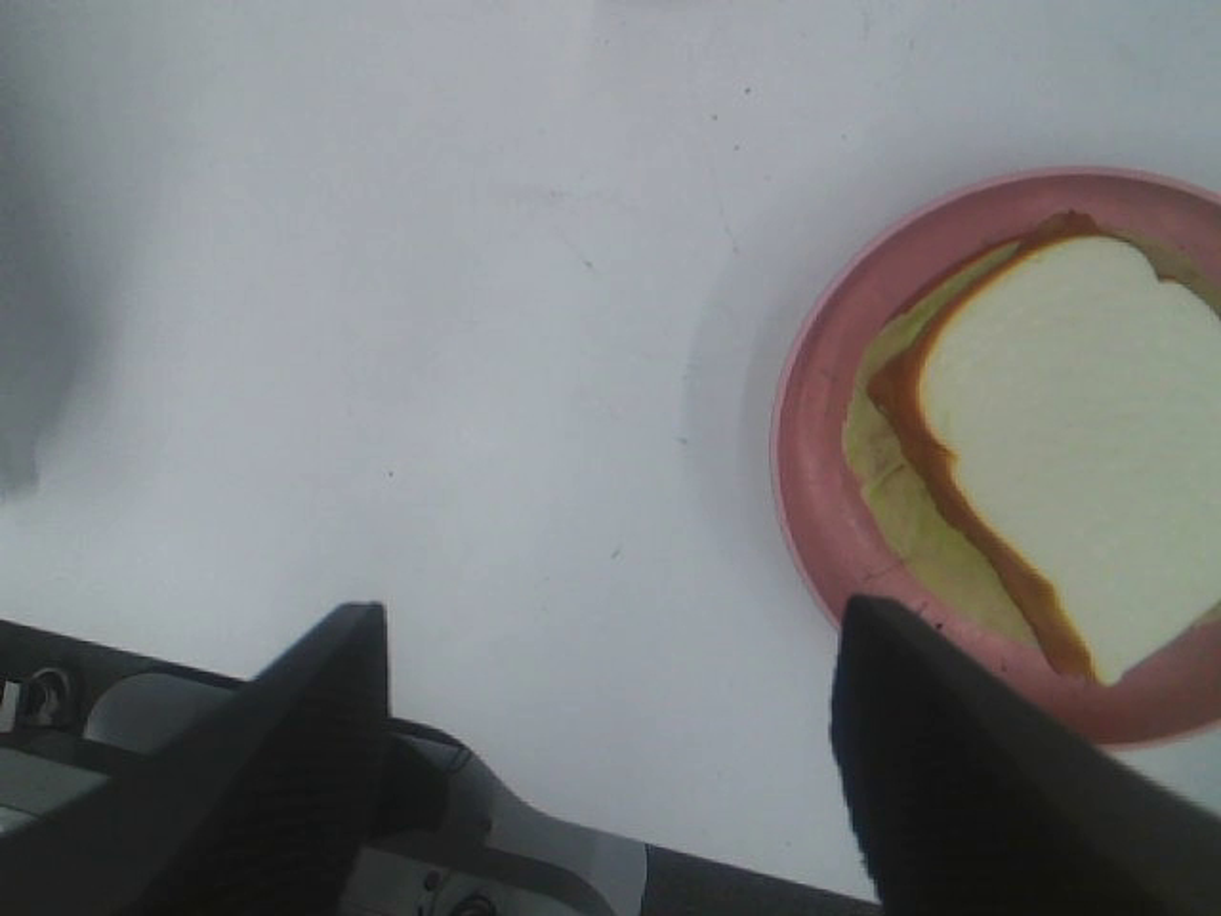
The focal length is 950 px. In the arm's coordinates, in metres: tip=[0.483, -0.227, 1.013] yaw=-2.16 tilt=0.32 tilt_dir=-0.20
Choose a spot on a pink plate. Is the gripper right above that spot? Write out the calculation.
Pink plate: pixel (1168, 695)
Going straight down, the gripper lands at: (677, 452)
Offset right in the image ≈ 0.179 m
Offset up in the image ≈ -0.082 m
Image right, in the arm's axes = (cos(yaw), sin(yaw)) = (cos(-2.16), sin(-2.16)) = (-0.556, -0.831)
Image up, in the arm's axes = (-sin(yaw), cos(yaw)) = (0.831, -0.556)
Move = offset right · image right + offset up · image up = 0.179 · (-0.556, -0.831) + (-0.082) · (0.831, -0.556) = (-0.168, -0.103) m
New position = tip + move = (0.483, -0.227) + (-0.168, -0.103) = (0.315, -0.330) m
Distance to move = √((-0.168)² + (-0.103)²) = 0.197 m
Lined up (within 0.02 m)? 0.197 ≥ 0.02, so no
